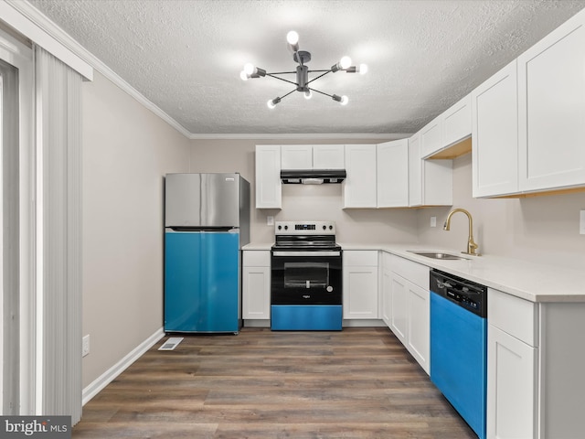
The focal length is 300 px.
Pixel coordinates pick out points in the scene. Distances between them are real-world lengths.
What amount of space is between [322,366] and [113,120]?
8.40ft

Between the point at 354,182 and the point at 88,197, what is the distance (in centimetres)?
269

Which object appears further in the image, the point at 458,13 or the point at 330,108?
the point at 330,108

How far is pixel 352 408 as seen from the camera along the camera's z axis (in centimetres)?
191

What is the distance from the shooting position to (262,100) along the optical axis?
279cm

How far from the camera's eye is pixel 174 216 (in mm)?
3098

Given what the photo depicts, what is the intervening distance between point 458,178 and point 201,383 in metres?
2.96

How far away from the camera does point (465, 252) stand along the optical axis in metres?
2.75

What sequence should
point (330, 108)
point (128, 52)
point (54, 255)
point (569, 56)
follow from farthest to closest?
point (330, 108)
point (128, 52)
point (54, 255)
point (569, 56)

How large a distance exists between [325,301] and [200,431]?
5.83 ft

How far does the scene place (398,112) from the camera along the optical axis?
312 centimetres

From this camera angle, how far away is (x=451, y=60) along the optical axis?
6.86 feet

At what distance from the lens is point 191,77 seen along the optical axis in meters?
2.34

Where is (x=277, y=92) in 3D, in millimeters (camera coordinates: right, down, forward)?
(-132, -1106, 2611)

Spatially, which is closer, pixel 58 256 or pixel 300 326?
pixel 58 256

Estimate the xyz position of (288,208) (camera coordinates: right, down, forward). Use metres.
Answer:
(-0.05, -0.14, 3.96)

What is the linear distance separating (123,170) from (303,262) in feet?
6.22

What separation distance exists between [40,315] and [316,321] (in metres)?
2.36

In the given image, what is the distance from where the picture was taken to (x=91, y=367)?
2.06 meters

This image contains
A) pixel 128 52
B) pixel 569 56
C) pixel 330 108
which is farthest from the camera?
pixel 330 108

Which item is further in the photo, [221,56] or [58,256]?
[221,56]

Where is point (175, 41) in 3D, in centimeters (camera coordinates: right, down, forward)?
(-73, -111, 186)

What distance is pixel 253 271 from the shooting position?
10.8 feet
